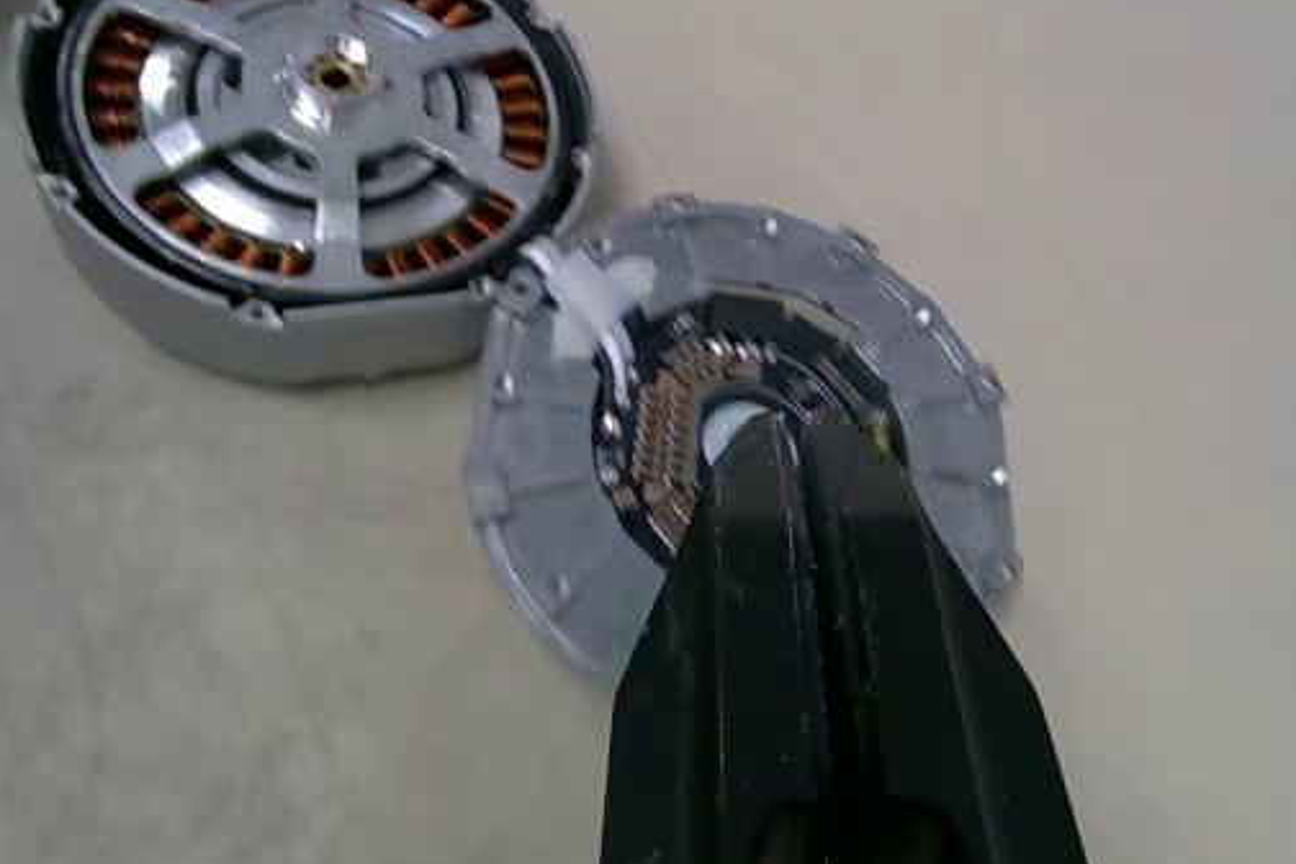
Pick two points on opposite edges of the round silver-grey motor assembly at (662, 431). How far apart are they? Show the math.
True size ≈ 7.5 cm
Edges: (463, 475), (975, 362)
Apparent size = sqrt((975 - 463)^2 + (475 - 362)^2) = 524 px
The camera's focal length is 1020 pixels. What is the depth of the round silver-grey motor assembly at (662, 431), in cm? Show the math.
Depth = focal length * true size / apparent size = 1020 * 7.5 / 524 = 14.6 cm
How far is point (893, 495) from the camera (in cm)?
8.0
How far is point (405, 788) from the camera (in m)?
0.140
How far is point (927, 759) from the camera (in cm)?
6.0
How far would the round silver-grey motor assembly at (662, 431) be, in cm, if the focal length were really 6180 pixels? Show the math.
Depth = focal length * true size / apparent size = 6180 * 7.5 / 524 = 88.5 cm
